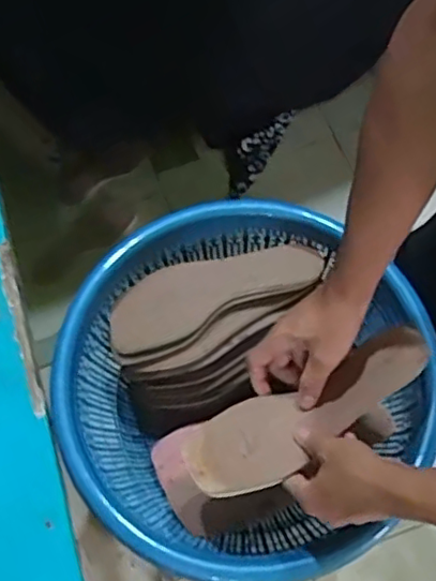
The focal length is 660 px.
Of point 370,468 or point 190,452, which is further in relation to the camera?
point 190,452

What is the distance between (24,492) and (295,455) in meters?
0.255

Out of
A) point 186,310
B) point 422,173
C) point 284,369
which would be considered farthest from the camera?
point 186,310

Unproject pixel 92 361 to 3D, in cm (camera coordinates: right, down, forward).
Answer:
(-13.9, 7.9, 73.1)

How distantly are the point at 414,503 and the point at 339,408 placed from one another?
0.142 m

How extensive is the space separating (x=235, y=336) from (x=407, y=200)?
28.5cm

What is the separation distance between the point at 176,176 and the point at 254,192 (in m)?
0.169

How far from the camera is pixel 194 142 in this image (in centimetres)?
141.6

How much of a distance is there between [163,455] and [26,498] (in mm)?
199

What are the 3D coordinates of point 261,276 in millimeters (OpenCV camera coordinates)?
(49, -16, 738)

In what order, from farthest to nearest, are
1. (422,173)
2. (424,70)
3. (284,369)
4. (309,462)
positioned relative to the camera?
(284,369) → (309,462) → (422,173) → (424,70)

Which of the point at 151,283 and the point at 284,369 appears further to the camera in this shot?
the point at 151,283

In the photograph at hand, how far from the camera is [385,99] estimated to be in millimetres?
451

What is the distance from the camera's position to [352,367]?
1.980ft

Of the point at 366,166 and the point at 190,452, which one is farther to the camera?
the point at 190,452

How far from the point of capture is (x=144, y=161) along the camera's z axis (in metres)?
1.424

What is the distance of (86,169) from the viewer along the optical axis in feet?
4.676

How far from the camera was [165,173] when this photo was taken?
1399 mm

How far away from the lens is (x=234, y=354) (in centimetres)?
74.2

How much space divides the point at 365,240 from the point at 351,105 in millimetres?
971

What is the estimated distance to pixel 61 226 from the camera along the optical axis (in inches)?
53.67

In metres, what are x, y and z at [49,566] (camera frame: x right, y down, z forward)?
(-0.150, 0.245, 0.584)

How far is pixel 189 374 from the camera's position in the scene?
736 millimetres
